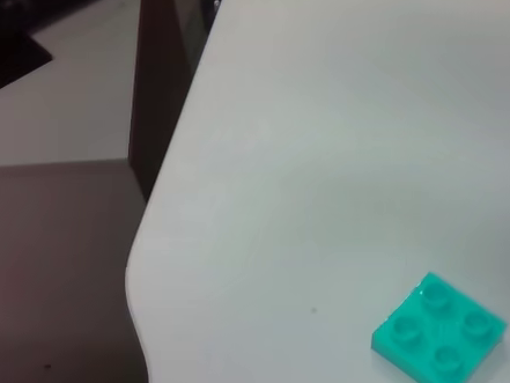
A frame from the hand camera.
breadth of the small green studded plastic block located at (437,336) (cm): 3
